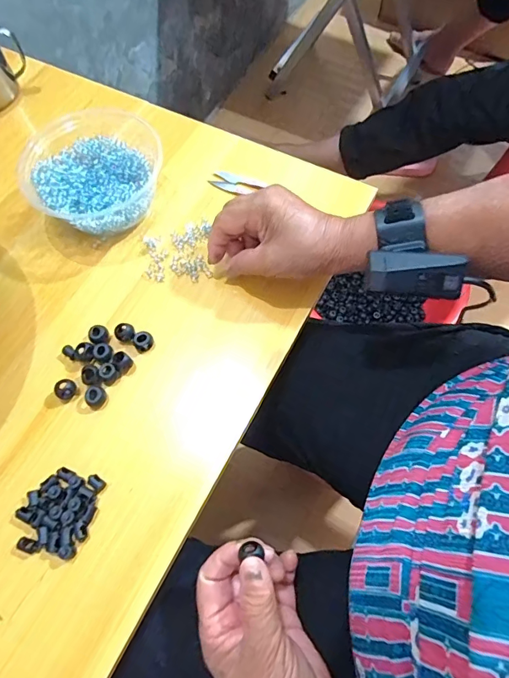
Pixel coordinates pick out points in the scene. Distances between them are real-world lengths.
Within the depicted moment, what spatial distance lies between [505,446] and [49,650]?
1.104ft

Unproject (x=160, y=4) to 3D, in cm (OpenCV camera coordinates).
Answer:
(-19.2, -68.5, 89.6)

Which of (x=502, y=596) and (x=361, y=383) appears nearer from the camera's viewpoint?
(x=502, y=596)

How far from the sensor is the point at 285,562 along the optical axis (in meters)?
0.34

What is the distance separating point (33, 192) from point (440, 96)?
75.2cm

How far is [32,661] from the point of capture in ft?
1.03

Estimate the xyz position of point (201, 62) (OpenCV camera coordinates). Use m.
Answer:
(-0.129, -0.677, 1.072)

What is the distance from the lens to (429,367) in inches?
15.46

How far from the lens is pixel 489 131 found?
0.82 m

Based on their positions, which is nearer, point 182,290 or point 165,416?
point 165,416

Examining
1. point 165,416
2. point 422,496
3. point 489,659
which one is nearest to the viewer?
point 489,659

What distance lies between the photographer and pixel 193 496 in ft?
1.18

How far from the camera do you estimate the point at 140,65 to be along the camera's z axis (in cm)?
89.4

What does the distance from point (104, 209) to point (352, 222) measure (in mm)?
240

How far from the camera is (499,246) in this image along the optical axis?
31.3cm

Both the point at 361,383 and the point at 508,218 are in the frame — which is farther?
the point at 361,383

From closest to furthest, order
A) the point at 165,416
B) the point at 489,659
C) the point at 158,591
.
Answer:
the point at 489,659 → the point at 158,591 → the point at 165,416

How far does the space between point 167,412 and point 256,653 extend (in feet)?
0.63

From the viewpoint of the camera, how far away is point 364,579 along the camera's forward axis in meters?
0.29

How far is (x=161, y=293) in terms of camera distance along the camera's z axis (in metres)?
0.42

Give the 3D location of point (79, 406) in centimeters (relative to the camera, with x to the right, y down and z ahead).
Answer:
(-15.2, 5.9, 38.1)

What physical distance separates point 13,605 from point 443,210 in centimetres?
43.7

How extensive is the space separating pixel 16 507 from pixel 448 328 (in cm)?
41.6
